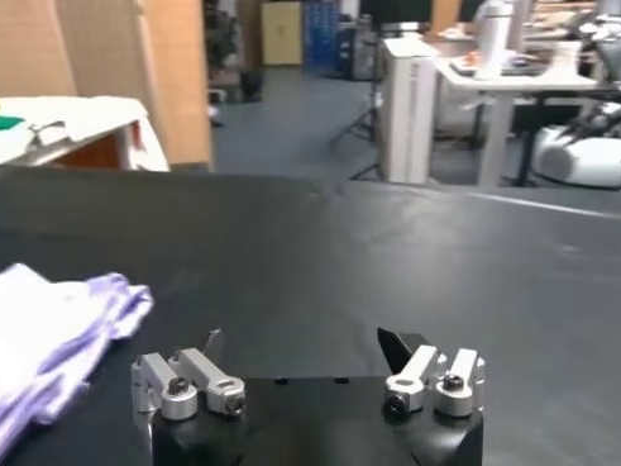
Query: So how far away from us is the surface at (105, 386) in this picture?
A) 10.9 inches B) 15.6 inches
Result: A
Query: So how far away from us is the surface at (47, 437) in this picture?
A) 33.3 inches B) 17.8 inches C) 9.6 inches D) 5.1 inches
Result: C
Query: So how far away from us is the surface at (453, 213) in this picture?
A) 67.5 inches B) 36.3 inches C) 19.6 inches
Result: C
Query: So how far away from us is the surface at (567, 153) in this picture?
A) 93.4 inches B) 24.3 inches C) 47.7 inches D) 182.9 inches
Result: A
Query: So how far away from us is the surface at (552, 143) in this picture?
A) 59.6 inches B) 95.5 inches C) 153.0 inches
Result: B
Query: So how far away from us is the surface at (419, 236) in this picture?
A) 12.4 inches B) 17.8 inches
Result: B
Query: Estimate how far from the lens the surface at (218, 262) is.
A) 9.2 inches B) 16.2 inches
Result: B
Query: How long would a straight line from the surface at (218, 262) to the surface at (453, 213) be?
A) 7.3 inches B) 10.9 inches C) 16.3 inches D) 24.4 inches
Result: B
